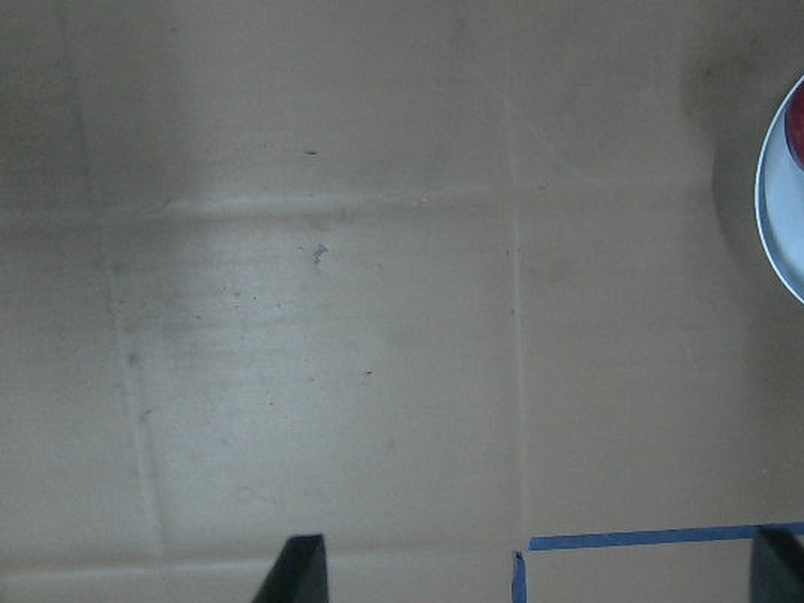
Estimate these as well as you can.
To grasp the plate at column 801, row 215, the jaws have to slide right.
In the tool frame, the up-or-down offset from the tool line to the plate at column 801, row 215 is 8.1 centimetres up.
